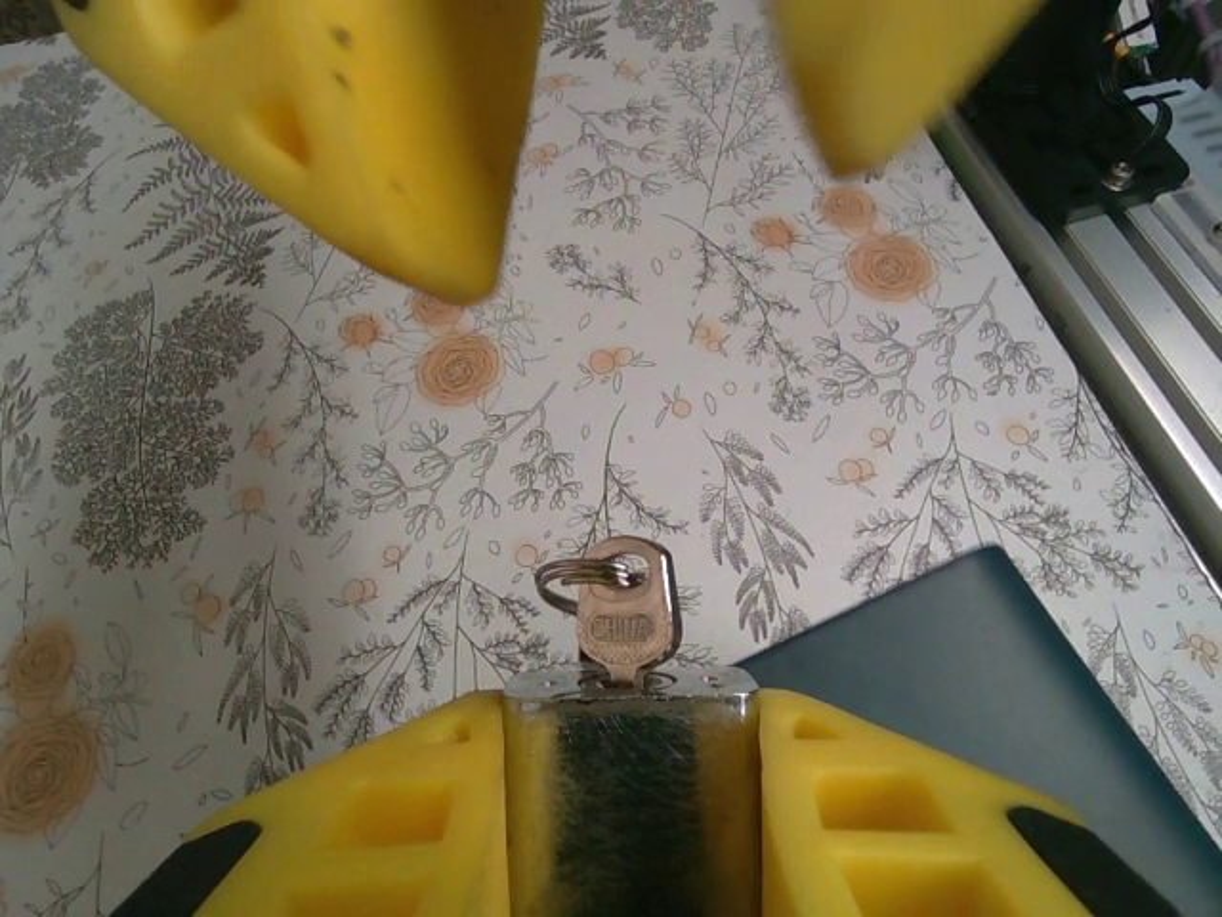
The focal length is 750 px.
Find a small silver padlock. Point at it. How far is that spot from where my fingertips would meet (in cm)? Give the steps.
Where the fingertips would meet: at (631, 732), depth: about 9.4 cm
Small silver padlock: at (631, 749), depth: about 8.0 cm
Ahead = object depth - fingertip depth = 8.0 - 9.4 = -1.4 cm
Right of the fingertips: about 0.0 cm
Down from the fingertips: about -0.3 cm
Distance = sqrt(ahead^2 + right^2 + down^2) = sqrt((-1.4)^2 + 0.0^2 + (-0.3)^2) = 1.4 cm
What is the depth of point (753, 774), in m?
0.076
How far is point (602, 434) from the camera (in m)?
0.314
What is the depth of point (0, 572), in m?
0.311
